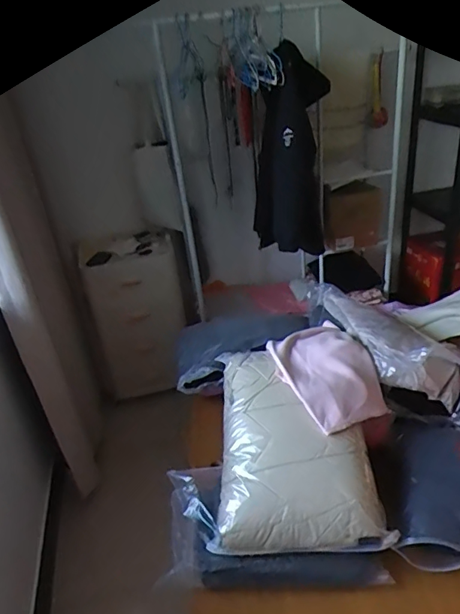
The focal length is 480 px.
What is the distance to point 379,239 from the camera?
2161 millimetres

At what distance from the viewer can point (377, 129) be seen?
7.180 ft

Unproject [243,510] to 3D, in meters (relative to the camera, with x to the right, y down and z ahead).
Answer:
(0.030, 0.448, 1.049)

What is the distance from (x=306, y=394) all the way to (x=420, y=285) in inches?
62.26

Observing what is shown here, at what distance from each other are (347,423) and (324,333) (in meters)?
0.297

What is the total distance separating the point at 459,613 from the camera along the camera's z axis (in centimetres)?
100.4

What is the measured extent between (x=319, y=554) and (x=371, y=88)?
6.517 feet

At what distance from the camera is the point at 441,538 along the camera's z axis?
102.0 centimetres

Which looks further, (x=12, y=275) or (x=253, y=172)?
(x=253, y=172)

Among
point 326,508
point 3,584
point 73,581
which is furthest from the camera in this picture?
point 73,581

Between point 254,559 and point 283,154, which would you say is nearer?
point 254,559

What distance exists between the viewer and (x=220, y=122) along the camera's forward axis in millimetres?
2169

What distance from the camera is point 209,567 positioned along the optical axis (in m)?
1.038

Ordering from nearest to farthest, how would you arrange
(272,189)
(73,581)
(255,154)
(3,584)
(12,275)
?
1. (3,584)
2. (73,581)
3. (12,275)
4. (272,189)
5. (255,154)

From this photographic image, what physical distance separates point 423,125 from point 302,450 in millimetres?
1985

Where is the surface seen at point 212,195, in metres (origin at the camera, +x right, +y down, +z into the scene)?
(-0.082, -0.535, 2.292)

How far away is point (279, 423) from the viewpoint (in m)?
1.132

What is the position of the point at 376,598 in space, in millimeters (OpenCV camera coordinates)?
(319, 634, 1037)

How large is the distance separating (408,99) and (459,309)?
1261 mm

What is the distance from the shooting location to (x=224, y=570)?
1038 millimetres

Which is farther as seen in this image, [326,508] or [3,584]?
[3,584]

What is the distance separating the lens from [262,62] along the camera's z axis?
185.7 cm

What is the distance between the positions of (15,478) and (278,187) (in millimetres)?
1300
